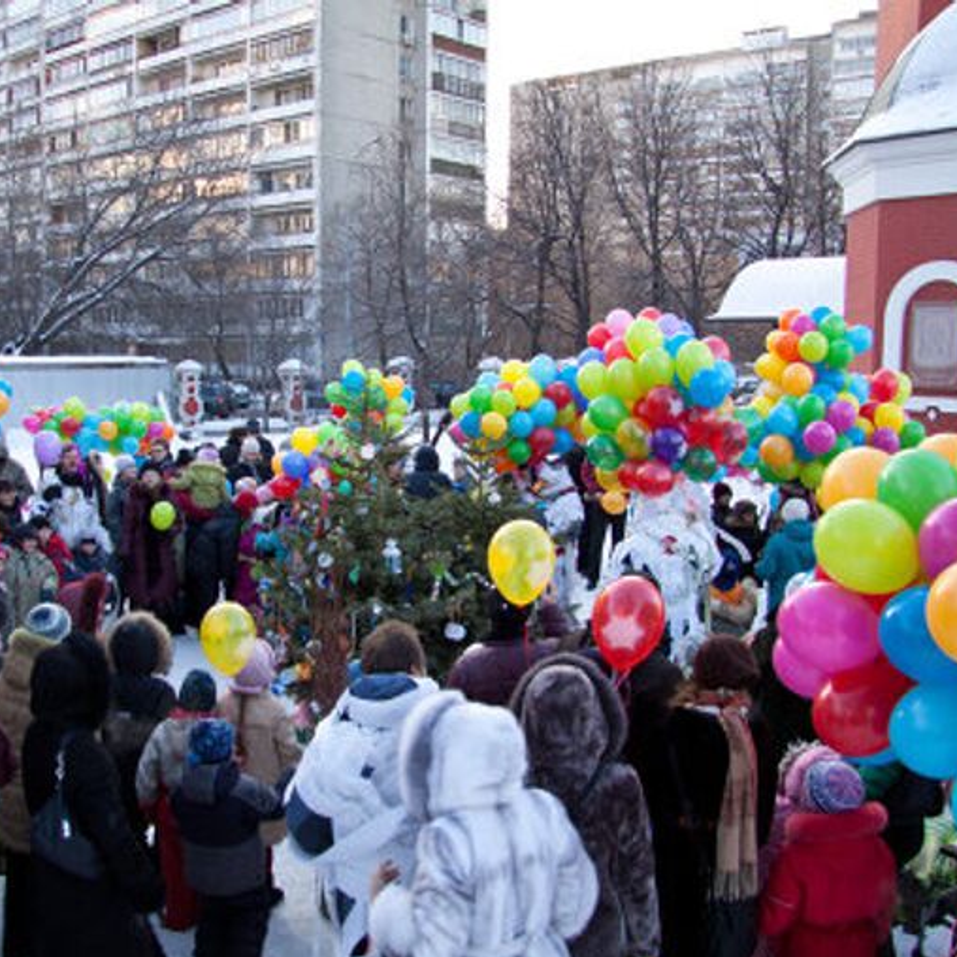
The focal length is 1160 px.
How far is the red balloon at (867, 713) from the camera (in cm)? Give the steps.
Edges: (895, 668), (831, 747)
Physical size ~ 28.3 cm
Size in the image = sqrt((895 - 831)**2 + (747 - 668)**2) = 102 px
Depth = focal length * physical size / size in the image = 1160 * 28.3 / 102 = 321.8 cm
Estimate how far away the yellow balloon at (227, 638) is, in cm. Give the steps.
Edges: (228, 600), (228, 678)
Physical size ~ 31.3 cm
Size in the image = 678 - 600 = 78 px
Depth = focal length * physical size / size in the image = 1160 * 31.3 / 78 = 465.5 cm
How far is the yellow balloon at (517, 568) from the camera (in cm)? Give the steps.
Edges: (521, 518), (521, 607)
Physical size ~ 38.0 cm
Size in the image = 607 - 518 = 89 px
Depth = focal length * physical size / size in the image = 1160 * 38.0 / 89 = 495.3 cm
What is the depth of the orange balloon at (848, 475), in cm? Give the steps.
Edges: (822, 510), (889, 454)
Physical size ~ 26.9 cm
Size in the image = sqrt((889 - 822)**2 + (510 - 454)**2) = 87 px
Depth = focal length * physical size / size in the image = 1160 * 26.9 / 87 = 358.7 cm
